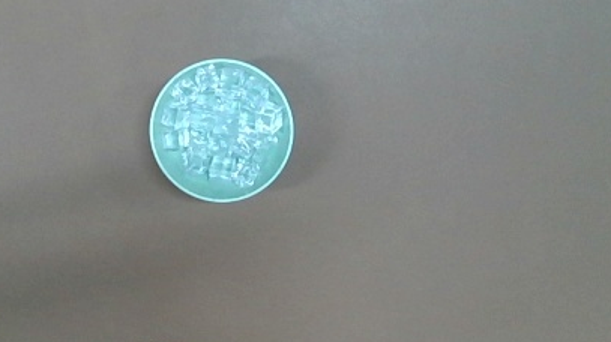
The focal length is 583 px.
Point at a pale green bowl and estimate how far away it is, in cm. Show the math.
Pixel: (156, 131)
Opposite edges: (150, 122), (294, 140)
Span in the image = √((294 − 150)² + (140 − 122)²) = 145 px
Real span ≈ 13.5 cm
Distance = focal length × real span ÷ span in the image = 583 × 13.5 ÷ 145 = 54.3 cm
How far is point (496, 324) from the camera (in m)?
0.612
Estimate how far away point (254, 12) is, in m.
0.572
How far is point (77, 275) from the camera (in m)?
0.630
